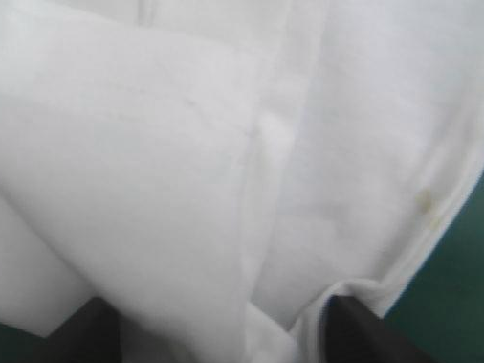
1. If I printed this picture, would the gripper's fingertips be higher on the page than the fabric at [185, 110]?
no
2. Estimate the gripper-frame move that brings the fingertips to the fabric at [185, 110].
left 9 mm; up 55 mm; forward 10 mm
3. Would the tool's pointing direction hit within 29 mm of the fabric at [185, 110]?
no
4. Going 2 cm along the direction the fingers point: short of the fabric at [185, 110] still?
no
